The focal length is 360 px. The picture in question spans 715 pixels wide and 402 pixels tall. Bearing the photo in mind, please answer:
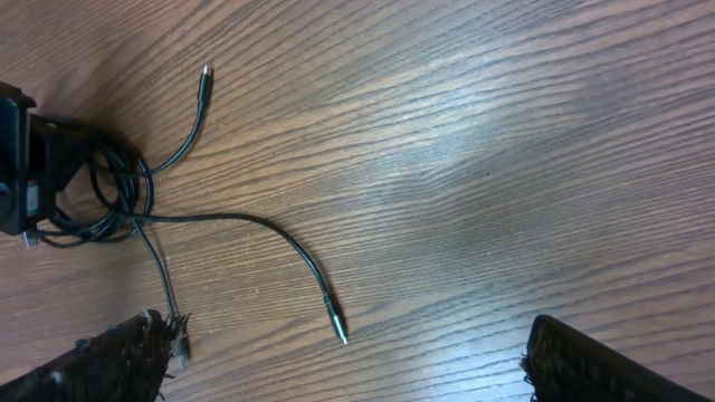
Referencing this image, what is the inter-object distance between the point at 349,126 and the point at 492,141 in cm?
10.4

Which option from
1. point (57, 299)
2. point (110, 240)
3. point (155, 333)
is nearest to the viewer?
point (155, 333)

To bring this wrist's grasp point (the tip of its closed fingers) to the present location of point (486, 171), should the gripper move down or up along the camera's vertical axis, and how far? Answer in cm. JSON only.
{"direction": "up", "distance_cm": 5.4}

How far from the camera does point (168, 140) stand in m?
0.327

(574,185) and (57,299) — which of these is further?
(57,299)

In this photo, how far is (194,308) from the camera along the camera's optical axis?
342 mm

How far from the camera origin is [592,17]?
22.3 cm

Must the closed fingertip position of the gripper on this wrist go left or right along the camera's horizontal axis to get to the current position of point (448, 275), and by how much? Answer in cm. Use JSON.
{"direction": "right", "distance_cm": 7.0}

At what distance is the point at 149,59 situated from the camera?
0.323 meters

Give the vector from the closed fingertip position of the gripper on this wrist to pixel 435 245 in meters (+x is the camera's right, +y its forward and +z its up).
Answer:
(0.060, 0.174, 0.001)

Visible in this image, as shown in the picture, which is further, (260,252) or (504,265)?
(260,252)

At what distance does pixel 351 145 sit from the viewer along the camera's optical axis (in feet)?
0.912

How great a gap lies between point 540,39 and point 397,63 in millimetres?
94

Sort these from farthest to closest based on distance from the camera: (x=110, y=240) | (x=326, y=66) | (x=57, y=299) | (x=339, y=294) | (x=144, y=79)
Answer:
(x=57, y=299) → (x=110, y=240) → (x=144, y=79) → (x=339, y=294) → (x=326, y=66)

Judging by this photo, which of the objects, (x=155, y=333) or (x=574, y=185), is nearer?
(x=155, y=333)

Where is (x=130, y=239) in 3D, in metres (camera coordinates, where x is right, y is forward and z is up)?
(-0.221, 0.355, -0.040)

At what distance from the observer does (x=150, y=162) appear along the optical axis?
1.103 ft

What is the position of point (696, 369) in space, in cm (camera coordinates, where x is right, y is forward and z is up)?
(21.8, 22.9, -10.8)

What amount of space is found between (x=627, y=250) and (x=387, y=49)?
0.691 feet

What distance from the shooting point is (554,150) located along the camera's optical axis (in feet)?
0.781

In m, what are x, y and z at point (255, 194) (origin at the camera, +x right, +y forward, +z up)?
(-0.084, 0.308, 0.004)

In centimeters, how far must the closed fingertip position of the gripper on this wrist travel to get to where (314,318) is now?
22.4

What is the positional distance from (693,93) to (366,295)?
248 mm

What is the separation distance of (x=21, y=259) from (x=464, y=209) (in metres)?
0.482

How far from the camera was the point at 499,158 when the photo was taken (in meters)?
0.248

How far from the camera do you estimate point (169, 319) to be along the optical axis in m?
0.353

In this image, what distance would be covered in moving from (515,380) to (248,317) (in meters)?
0.224
